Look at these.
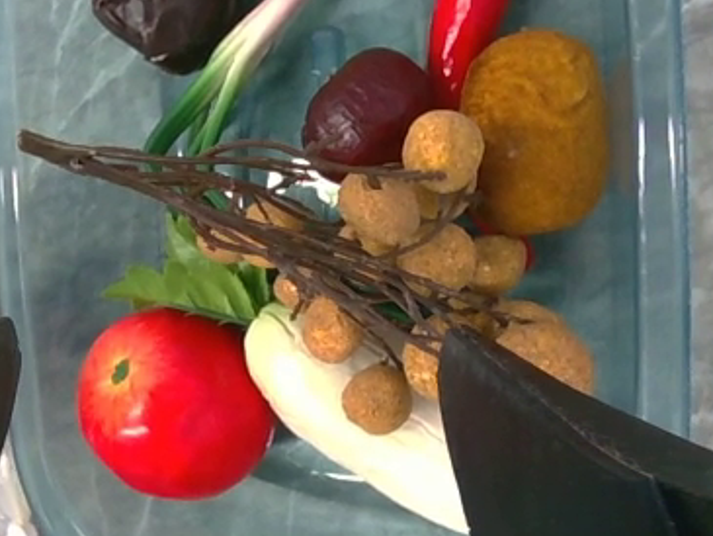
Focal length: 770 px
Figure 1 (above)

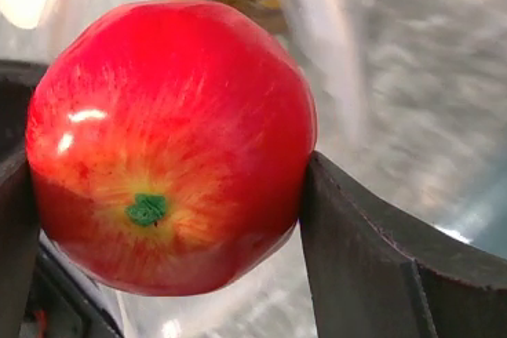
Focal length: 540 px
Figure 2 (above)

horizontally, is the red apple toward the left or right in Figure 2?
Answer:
left
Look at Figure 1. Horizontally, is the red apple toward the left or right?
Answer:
left
